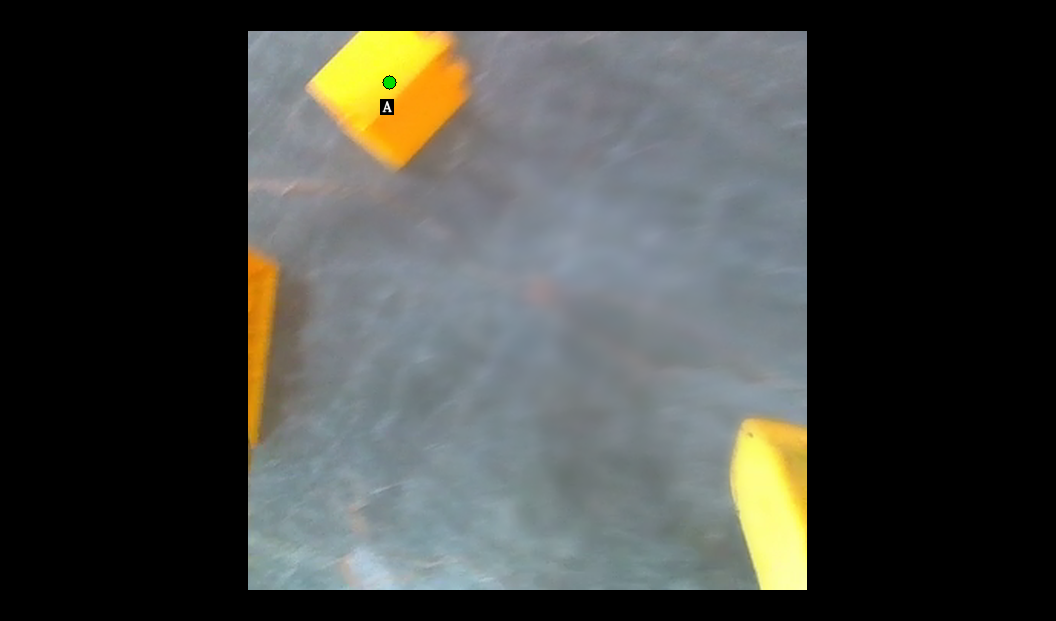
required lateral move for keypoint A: left
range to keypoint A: 0.198 m
